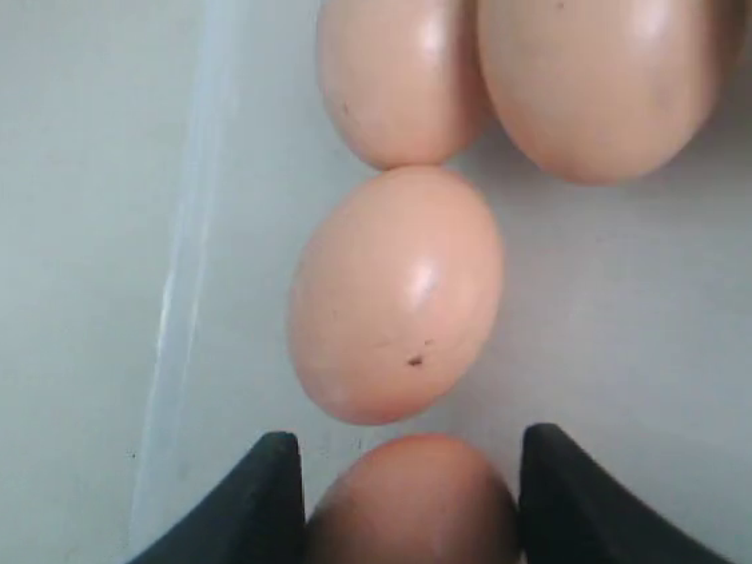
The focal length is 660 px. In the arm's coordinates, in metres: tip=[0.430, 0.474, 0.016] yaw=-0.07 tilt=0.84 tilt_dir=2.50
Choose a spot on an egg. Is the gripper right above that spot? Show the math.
Egg: at (600, 86)
Where the gripper would land: (410, 480)
Offset right in the picture ~ 0.040 m
Offset up in the picture ~ 0.061 m
Picture right, in the arm's axes = (cos(yaw), sin(yaw)) = (cos(-0.07), sin(-0.07)) = (0.998, -0.070)
Picture up, in the arm's axes = (-sin(yaw), cos(yaw)) = (0.070, 0.998)
Move = offset right * picture right + offset up * picture up = 0.040 * (0.998, -0.070) + 0.061 * (0.070, 0.998) = (0.044, 0.058) m
Target = tip + move = (0.430, 0.474) + (0.044, 0.058) = (0.474, 0.532) m
Distance to move = sqrt(0.044**2 + 0.058**2) = 0.073 m
Lined up (within 0.02 m)? 0.073 >= 0.02, so no
